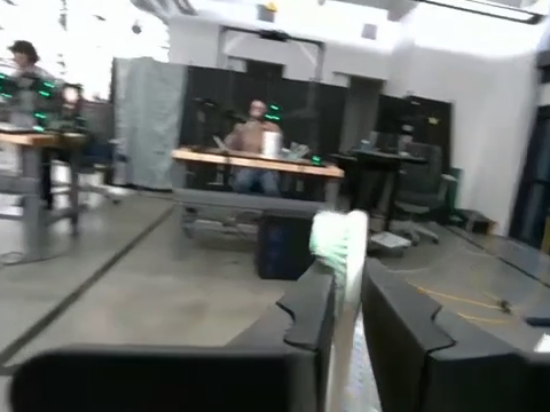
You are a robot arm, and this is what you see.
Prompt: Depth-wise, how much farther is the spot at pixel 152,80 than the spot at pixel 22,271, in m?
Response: I'd say 2.11 metres.

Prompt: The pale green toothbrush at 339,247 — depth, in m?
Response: 0.10 metres, roughly.

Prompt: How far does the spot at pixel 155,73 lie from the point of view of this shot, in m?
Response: About 4.53 metres.

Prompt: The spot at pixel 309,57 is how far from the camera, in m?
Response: Its depth is about 4.35 metres.

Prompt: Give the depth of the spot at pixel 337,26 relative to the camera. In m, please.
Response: About 4.80 metres from the camera.

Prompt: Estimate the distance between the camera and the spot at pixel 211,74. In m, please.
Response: It's roughly 4.36 metres from the lens.

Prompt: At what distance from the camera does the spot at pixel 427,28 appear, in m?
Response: Depth: 4.54 metres.

